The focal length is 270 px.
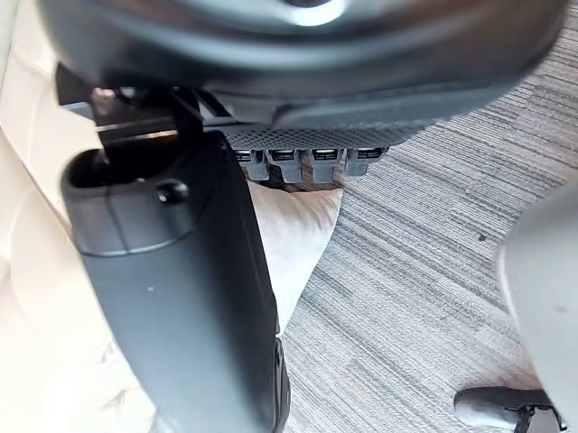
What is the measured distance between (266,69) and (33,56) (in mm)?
703

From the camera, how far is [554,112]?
1.510 feet

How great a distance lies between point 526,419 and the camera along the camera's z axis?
0.47 metres

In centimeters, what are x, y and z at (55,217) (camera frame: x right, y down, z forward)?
(-39.5, -0.5, 44.7)

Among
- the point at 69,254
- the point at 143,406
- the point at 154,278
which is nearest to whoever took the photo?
the point at 154,278

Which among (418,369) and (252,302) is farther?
(418,369)

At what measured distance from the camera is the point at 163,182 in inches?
1.70

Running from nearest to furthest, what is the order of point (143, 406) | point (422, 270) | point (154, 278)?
point (154, 278) → point (422, 270) → point (143, 406)

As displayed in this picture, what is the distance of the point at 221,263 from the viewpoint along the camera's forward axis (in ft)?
0.17

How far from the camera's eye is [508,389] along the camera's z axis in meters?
0.50

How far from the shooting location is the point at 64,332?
46.8 cm

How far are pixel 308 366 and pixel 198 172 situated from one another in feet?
2.43

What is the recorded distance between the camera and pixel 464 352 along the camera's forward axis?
534 millimetres

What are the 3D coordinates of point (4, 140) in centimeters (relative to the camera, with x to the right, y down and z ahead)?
(-60.2, -16.7, 55.1)

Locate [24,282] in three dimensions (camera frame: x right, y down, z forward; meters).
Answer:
(-0.478, 0.110, 0.475)

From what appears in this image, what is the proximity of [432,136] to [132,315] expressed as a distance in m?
0.61

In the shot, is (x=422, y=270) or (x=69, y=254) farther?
(x=422, y=270)

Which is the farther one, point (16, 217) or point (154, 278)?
point (16, 217)

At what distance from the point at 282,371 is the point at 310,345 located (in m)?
0.65

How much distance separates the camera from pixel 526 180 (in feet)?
1.57

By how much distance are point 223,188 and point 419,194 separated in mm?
574

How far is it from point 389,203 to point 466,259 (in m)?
0.18

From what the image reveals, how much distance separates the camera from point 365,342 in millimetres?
620
